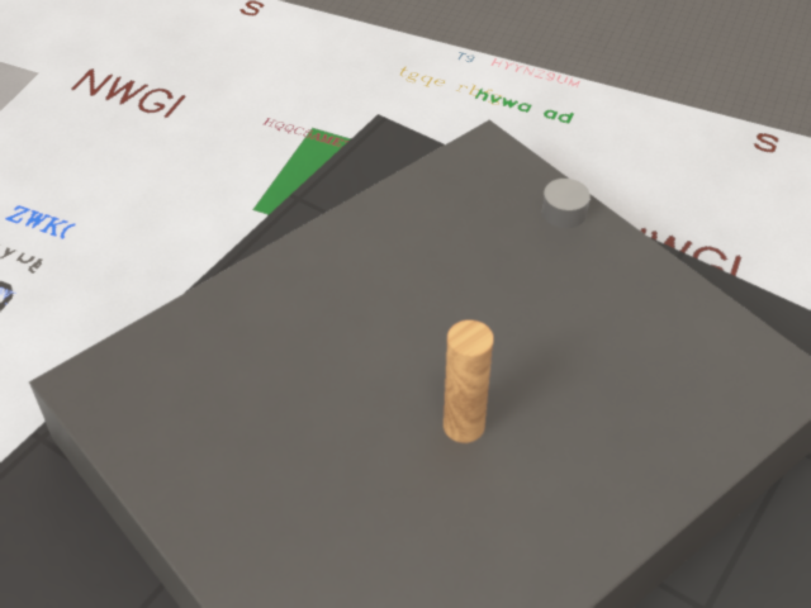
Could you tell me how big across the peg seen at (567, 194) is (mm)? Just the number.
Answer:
13
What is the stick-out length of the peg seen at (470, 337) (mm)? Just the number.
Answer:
35
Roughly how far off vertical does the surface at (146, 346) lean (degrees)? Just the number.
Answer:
90
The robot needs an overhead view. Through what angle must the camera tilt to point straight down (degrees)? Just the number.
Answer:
40
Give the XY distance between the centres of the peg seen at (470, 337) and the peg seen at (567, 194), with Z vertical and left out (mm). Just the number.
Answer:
82
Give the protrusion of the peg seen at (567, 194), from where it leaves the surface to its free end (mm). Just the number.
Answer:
7
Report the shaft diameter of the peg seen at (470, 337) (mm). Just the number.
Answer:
10
